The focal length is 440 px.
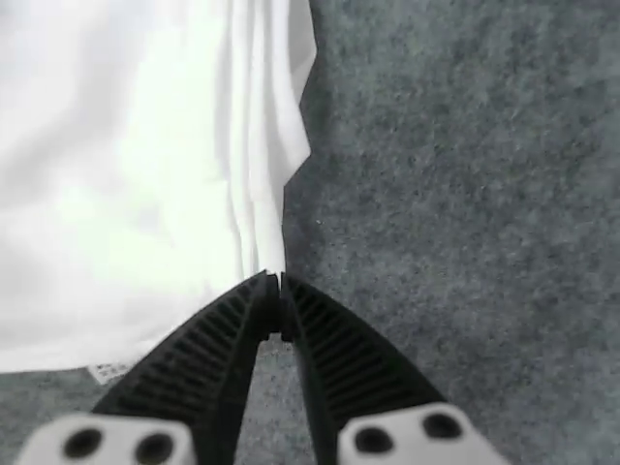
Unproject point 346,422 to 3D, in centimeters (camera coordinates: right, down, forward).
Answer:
(0.8, 3.6, 8.1)

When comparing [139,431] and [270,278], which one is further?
[270,278]

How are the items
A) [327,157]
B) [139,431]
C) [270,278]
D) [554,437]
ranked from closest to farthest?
1. [139,431]
2. [270,278]
3. [327,157]
4. [554,437]

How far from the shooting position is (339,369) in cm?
9.4

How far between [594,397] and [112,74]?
0.219 m

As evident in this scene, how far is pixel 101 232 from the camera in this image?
14.6cm

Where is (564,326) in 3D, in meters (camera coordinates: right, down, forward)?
(0.101, 0.039, 0.173)

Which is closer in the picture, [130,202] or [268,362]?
[130,202]

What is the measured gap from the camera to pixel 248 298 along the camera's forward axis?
0.119 m

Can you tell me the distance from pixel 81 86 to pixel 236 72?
4.9 cm

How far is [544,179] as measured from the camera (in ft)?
0.520

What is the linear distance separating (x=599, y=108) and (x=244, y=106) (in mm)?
123

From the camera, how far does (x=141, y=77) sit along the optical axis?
14.0cm

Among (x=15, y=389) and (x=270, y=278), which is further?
(x=15, y=389)

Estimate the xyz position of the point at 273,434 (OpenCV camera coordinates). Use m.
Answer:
(-0.012, 0.081, 0.173)

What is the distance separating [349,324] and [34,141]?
11.2 cm

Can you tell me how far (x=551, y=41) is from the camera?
0.148 m

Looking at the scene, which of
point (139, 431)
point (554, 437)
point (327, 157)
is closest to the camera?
point (139, 431)

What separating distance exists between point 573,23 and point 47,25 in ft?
0.551

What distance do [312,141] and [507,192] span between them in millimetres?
72

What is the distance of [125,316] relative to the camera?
0.147 metres

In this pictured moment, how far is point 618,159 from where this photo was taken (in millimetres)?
159

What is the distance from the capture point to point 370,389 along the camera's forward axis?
0.088m
